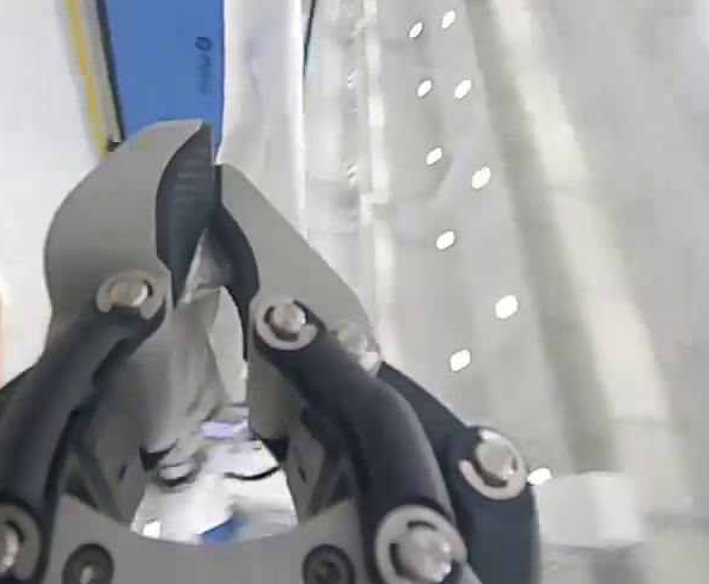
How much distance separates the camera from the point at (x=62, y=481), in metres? about 0.069 m
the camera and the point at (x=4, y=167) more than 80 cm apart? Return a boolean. true
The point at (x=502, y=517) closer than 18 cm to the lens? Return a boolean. true
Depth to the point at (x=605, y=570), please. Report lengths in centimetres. about 574.9 cm
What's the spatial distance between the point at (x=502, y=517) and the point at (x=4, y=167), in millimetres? about 2269 mm
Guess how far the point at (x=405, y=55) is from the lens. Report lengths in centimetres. about 763.5 cm
